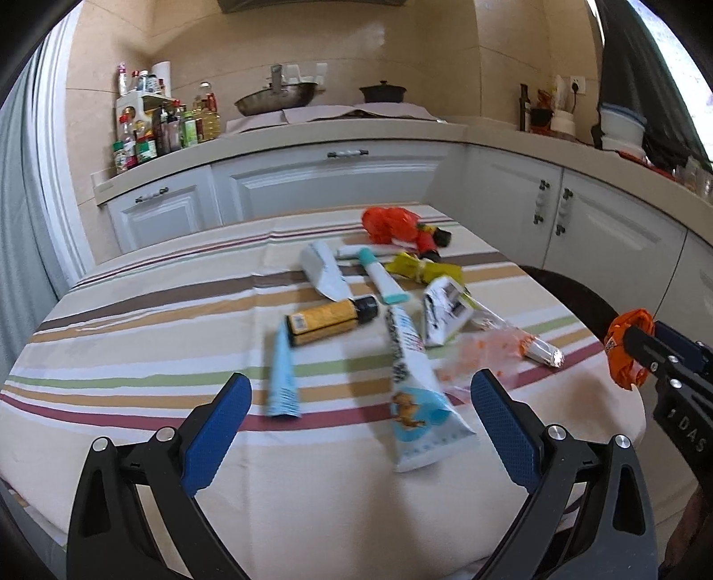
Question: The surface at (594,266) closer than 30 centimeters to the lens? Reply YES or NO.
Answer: NO.

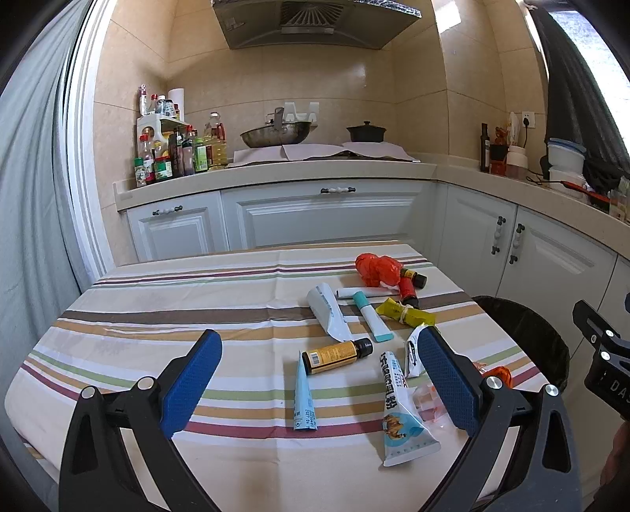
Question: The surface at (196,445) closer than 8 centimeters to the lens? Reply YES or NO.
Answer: NO.

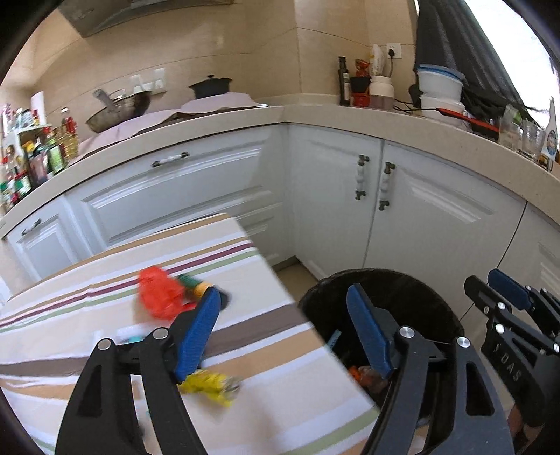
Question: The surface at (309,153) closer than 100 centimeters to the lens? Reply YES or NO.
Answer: YES.

